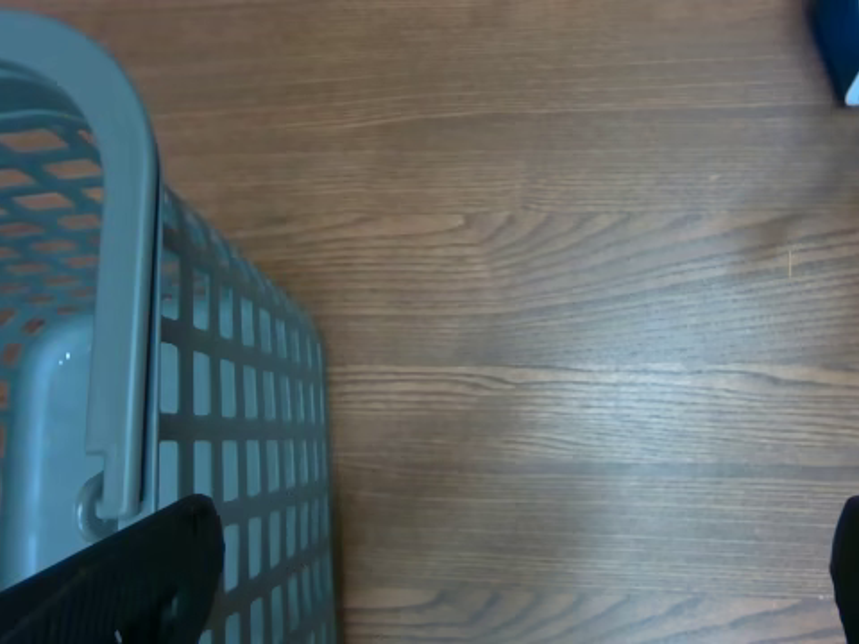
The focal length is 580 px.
Input: Could you work out how far sideways the hand has to go to line up with the grey basket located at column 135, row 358?
A) right 11.0 cm
B) left 11.0 cm
Output: B
Input: What is the projected distance from the fingertips to the grey basket along the approach direction?
A) 7.4 cm
B) 4.1 cm
C) 2.3 cm
Output: A
